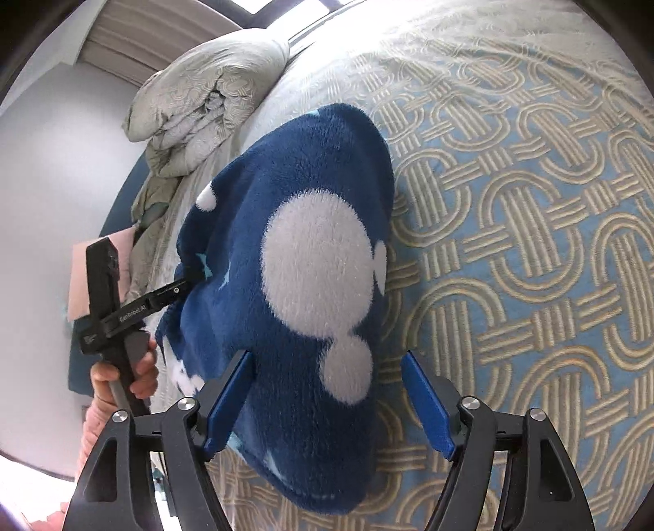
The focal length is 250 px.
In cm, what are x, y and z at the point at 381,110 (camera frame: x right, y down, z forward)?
(6.1, -19.4, 22.6)

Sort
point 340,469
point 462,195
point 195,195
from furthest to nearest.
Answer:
point 195,195, point 462,195, point 340,469

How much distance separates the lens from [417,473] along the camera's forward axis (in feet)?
0.352

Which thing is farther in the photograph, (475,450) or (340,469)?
(340,469)

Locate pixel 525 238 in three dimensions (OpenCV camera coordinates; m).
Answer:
(0.113, -0.026, 0.107)

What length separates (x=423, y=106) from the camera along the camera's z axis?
7.37 inches

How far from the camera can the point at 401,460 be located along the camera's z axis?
0.116m

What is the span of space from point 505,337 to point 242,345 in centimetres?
13.3

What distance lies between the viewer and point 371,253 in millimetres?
123

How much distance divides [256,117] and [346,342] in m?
0.684

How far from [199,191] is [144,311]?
0.547 meters

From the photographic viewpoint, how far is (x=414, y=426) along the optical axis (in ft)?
0.395

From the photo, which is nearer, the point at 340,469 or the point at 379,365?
the point at 340,469

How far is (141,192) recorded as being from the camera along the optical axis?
91.2 cm

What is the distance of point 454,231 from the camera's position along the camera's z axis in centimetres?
13.9

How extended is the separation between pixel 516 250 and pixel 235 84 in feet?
2.517

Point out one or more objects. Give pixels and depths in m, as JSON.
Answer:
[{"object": "pants", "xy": [311, 262], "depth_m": 0.112}, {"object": "rolled grey duvet", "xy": [213, 102], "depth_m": 0.566}]

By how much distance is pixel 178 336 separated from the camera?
0.197 metres
